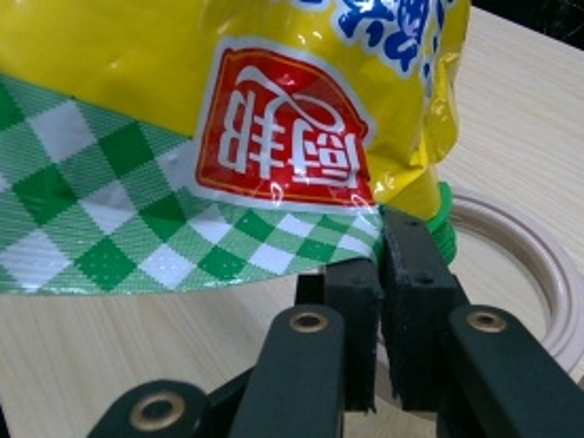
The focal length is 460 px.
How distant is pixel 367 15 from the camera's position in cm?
9.3

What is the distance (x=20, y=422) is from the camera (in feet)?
0.640

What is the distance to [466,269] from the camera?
0.253 m

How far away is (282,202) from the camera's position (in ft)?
0.292

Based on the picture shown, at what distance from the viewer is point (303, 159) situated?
91mm

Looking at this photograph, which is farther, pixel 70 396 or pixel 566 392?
pixel 70 396

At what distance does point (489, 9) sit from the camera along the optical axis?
4.837ft

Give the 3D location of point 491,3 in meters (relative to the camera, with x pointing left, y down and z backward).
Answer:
(-0.665, -0.717, -1.467)

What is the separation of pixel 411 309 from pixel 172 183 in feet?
0.146

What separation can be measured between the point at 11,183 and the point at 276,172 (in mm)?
42

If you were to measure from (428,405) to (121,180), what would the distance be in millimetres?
62

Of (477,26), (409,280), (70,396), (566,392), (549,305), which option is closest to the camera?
(566,392)

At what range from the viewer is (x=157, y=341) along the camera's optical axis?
8.70 inches

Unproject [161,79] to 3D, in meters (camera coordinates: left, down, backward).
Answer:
(0.020, -0.022, -0.073)

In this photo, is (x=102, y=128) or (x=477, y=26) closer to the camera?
(x=102, y=128)

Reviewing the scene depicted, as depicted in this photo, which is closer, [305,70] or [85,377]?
[305,70]

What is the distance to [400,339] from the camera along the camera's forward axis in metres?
0.075

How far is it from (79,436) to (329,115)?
0.172m

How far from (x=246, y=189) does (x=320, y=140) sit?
0.061 feet

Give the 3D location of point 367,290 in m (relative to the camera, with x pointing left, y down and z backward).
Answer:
(-0.013, 0.012, -0.077)

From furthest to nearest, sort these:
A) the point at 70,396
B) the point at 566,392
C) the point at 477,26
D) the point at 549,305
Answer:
1. the point at 477,26
2. the point at 70,396
3. the point at 549,305
4. the point at 566,392

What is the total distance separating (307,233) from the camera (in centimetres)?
8.8
